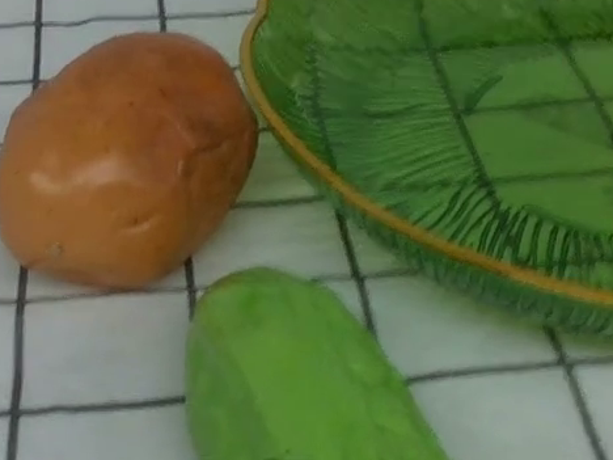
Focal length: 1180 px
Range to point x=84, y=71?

It's roughly 12.7 in from the lens.

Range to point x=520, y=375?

It's roughly 12.3 in from the lens.

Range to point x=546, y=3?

It's roughly 17.6 in from the lens.

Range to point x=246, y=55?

It's roughly 14.0 in from the lens.

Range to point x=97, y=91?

It's roughly 12.4 in from the lens.

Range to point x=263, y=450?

It's roughly 9.4 in from the lens.

